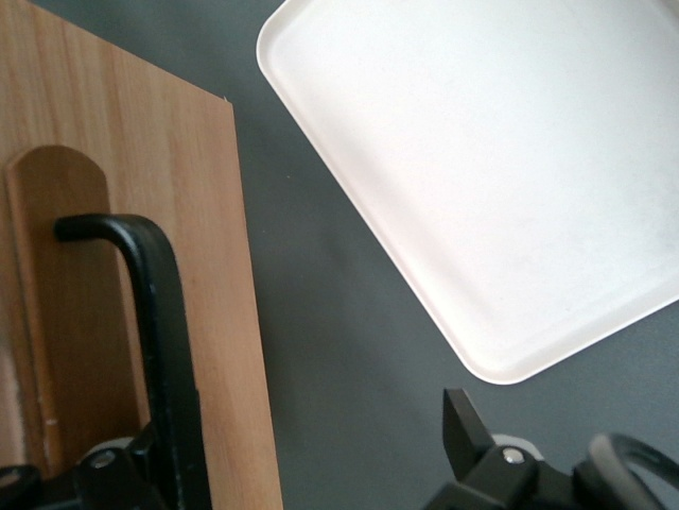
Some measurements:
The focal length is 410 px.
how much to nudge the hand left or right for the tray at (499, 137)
right: 5 inches
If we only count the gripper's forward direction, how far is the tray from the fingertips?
7 inches
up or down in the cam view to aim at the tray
up
